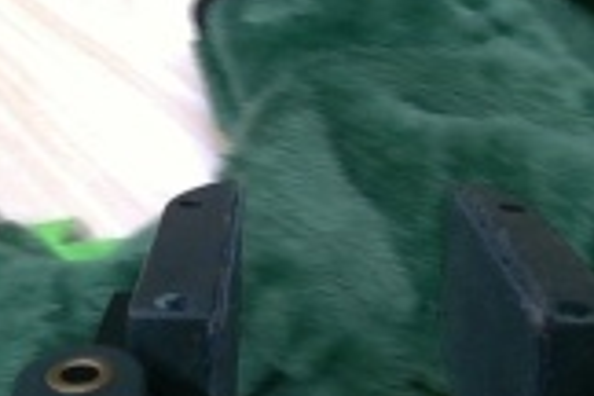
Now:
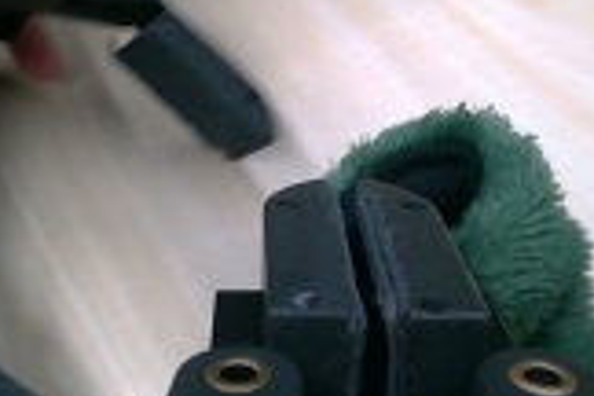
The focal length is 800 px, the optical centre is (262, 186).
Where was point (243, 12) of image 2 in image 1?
out of view
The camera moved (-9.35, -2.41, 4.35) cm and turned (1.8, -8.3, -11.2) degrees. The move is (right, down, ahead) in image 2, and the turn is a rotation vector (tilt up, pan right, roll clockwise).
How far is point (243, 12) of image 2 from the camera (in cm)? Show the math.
Match in image 1: out of view, so can't triangulate
Depth by eye ≈ 24.3 cm
